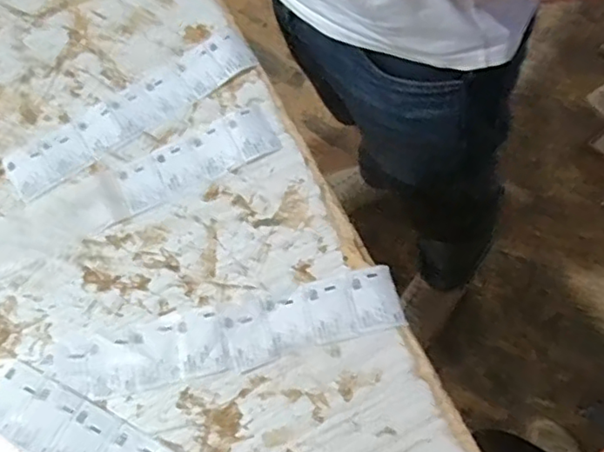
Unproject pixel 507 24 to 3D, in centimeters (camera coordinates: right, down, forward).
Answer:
(19.7, -19.3, 56.8)

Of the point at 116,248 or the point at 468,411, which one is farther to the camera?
the point at 468,411

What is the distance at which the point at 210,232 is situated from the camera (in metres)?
0.620

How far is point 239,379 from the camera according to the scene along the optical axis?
1.843ft

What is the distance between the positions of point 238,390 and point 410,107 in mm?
341

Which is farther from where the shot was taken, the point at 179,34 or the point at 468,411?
the point at 468,411

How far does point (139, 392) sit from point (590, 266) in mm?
1154

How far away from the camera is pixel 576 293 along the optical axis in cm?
137.0

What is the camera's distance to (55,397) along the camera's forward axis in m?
0.572

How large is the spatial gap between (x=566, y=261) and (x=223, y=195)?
3.400 feet

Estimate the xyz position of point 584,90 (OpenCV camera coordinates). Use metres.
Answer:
(0.713, -0.341, 1.493)

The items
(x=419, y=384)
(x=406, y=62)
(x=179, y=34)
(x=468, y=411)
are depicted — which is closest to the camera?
(x=419, y=384)

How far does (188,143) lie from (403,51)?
0.246 m

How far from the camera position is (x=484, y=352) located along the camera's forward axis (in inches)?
52.25

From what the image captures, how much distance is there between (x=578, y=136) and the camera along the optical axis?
1.462 m

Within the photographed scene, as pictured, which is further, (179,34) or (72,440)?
(179,34)

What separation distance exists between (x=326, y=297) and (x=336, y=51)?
269 mm

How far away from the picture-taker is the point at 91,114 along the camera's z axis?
684 mm

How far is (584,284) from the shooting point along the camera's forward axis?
1372 mm

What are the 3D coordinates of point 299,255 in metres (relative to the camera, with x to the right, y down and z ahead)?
(-0.002, 0.029, 0.599)

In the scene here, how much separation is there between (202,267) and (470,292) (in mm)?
913

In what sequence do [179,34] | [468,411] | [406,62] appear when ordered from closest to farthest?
[406,62] → [179,34] → [468,411]

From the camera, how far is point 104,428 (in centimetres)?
55.8
